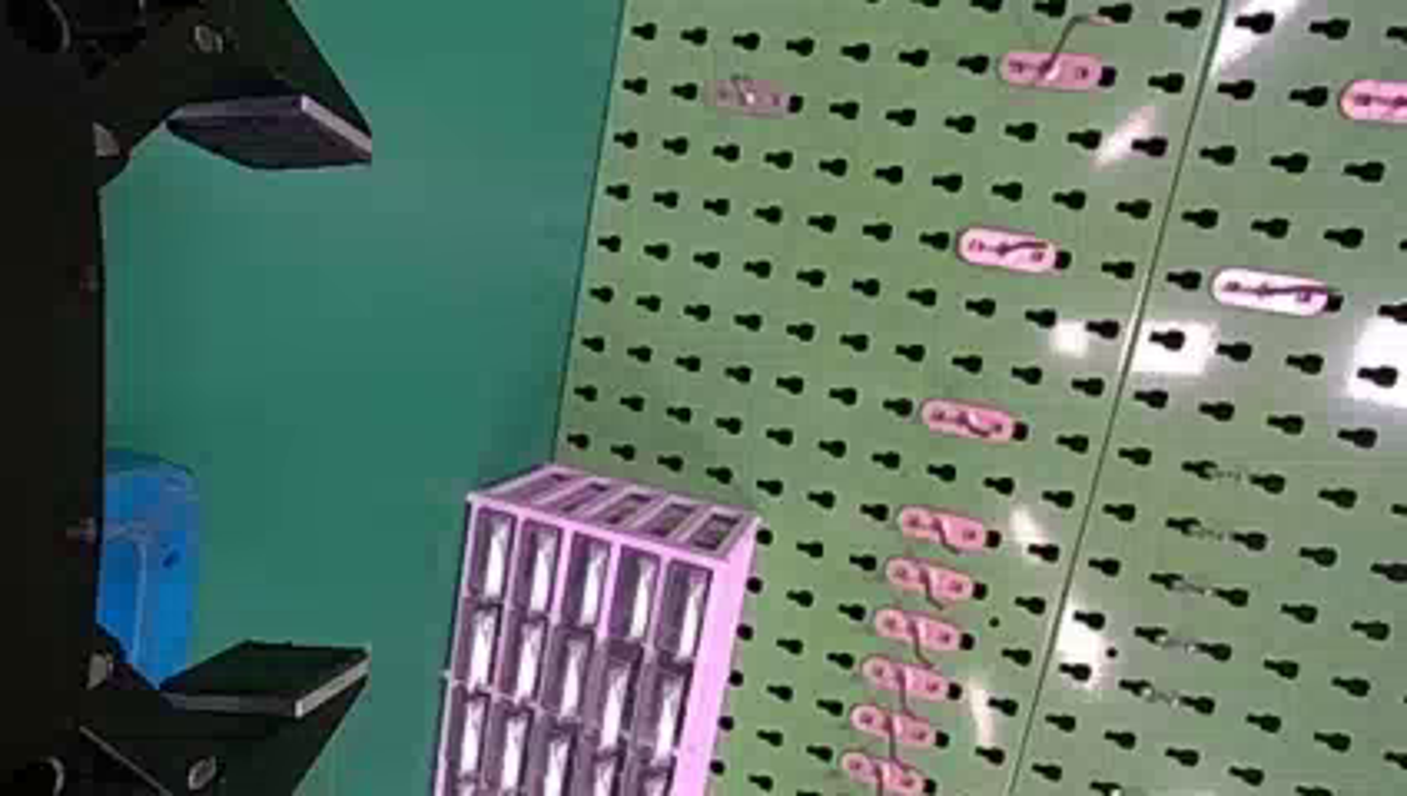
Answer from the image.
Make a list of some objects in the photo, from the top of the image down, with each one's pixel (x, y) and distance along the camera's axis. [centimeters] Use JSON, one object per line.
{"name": "pink pegboard hook", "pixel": [1046, 71], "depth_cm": 58.3}
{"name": "pink pegboard hook", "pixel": [735, 94], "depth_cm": 65.2}
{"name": "pink pegboard hook", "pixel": [1010, 250], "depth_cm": 60.7}
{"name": "green metal pegboard", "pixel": [857, 263], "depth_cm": 64.1}
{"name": "pink pegboard hook", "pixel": [1236, 286], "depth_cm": 57.1}
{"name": "pink pegboard hook", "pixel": [977, 422], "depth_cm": 62.8}
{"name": "pink pegboard hook", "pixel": [930, 525], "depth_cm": 64.9}
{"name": "blue plastic bin", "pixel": [150, 529], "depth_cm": 21.3}
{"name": "pink pegboard hook", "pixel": [944, 585], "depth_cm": 64.9}
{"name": "pink storage rack", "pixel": [598, 618], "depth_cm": 56.5}
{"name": "green metal pegboard", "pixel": [1232, 621], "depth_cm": 59.5}
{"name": "pink pegboard hook", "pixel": [927, 631], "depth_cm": 65.8}
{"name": "pink pegboard hook", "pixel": [887, 674], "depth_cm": 67.1}
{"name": "pink pegboard hook", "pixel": [907, 731], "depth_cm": 67.2}

